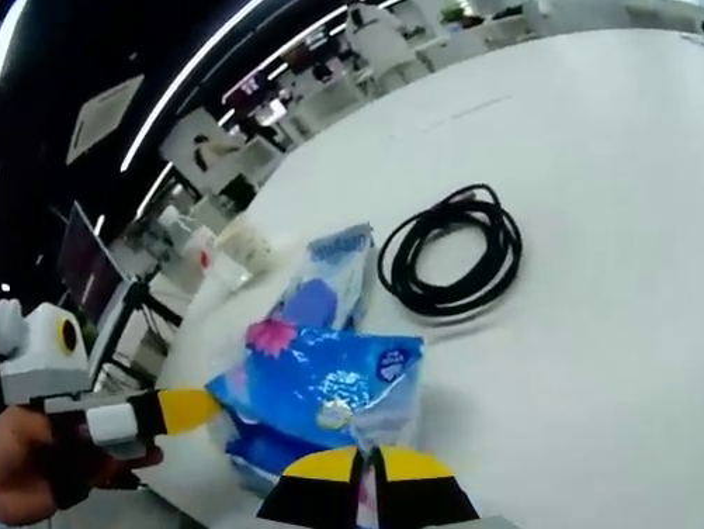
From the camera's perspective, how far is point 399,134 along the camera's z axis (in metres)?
0.523

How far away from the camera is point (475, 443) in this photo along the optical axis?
12.4 centimetres

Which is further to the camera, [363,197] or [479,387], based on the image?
[363,197]

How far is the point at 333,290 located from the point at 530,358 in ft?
0.597

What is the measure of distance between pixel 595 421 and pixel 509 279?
4.08 inches

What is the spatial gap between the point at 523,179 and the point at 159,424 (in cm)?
34.0

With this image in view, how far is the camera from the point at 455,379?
158mm

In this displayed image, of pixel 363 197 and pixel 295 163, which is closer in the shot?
pixel 363 197

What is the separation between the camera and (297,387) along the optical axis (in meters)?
0.156

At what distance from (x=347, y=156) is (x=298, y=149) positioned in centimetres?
58.0

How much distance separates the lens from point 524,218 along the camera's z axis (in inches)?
8.19

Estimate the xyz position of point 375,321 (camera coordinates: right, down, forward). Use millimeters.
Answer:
(19, 45, 231)

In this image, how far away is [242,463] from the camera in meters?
0.153

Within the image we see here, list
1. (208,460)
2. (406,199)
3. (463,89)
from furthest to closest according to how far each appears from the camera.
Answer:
(463,89)
(406,199)
(208,460)

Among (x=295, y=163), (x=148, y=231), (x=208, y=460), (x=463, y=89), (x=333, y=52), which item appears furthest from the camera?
(x=148, y=231)

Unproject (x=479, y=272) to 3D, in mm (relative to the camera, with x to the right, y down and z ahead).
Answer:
(87, 4, 191)

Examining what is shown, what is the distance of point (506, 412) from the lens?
126 millimetres

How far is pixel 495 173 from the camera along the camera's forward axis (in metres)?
0.271

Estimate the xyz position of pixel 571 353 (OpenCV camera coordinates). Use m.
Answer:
(0.118, 0.044, 0.123)

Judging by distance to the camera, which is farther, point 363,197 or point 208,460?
point 363,197

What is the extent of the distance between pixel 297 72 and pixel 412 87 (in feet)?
8.995

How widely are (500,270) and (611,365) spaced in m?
0.102

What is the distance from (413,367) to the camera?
12.7 centimetres
